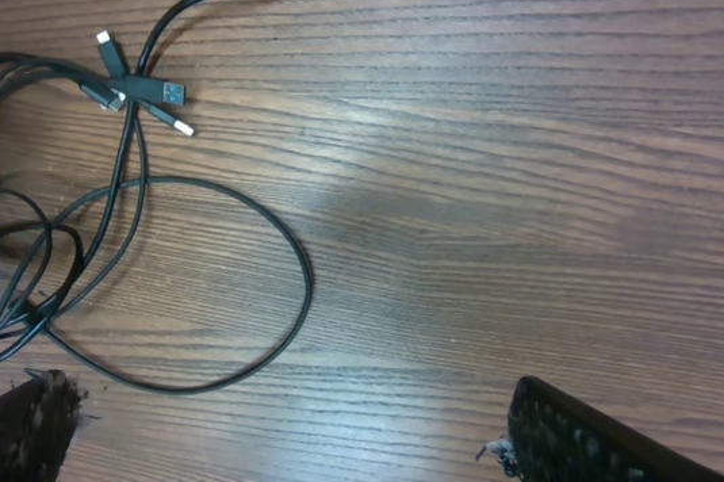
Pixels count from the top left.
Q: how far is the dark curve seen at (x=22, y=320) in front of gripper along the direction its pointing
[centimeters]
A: About 20.4 centimeters
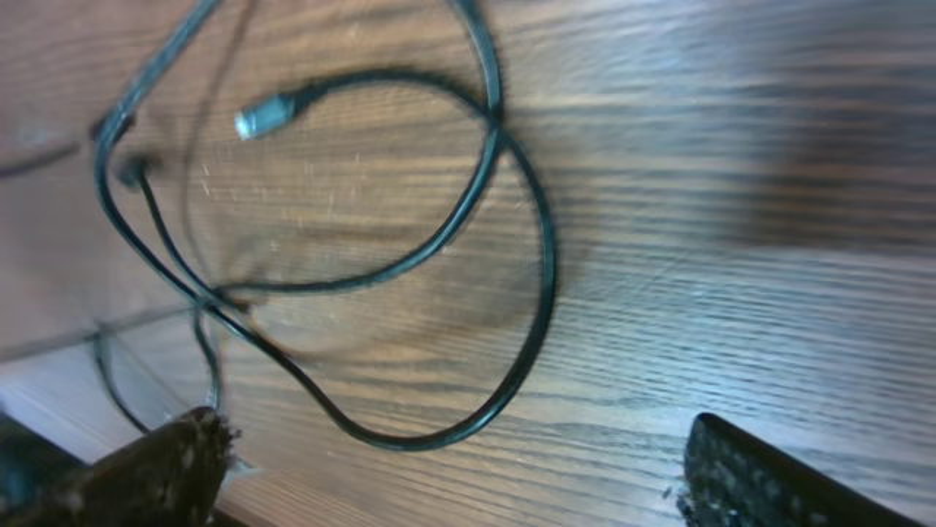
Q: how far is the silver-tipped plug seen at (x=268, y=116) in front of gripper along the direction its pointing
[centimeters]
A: About 10.7 centimeters
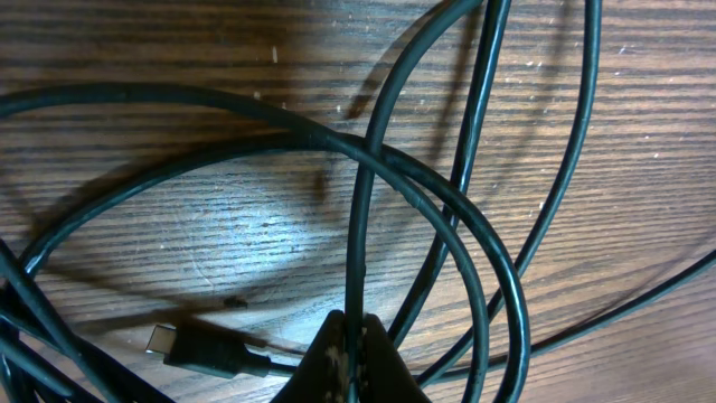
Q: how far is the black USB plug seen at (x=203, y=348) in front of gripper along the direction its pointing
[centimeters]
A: About 1.5 centimeters
